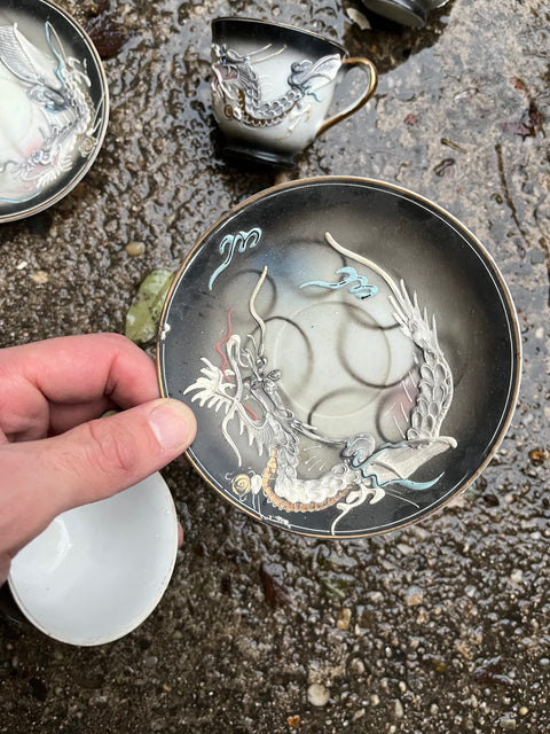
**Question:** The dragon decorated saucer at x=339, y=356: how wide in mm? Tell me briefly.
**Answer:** Somewhere near 151 mm.

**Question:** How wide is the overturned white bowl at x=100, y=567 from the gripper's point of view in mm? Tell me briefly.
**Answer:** 77 mm wide.

